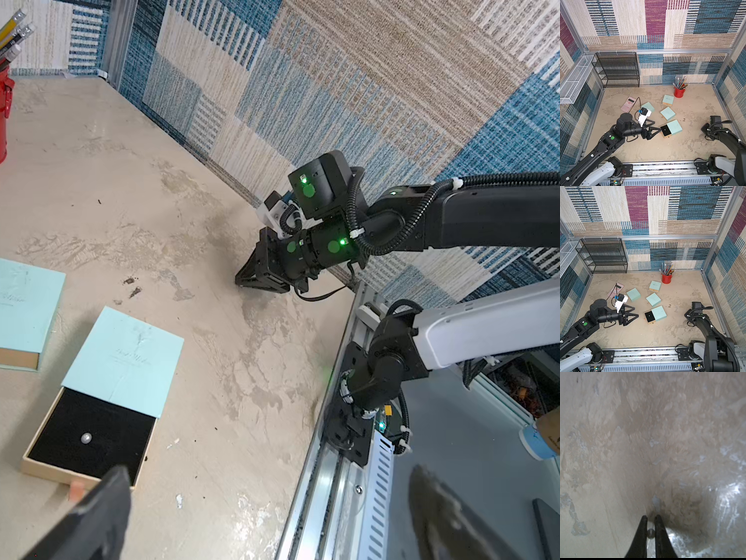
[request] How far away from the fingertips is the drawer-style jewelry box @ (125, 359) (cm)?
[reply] 27.5
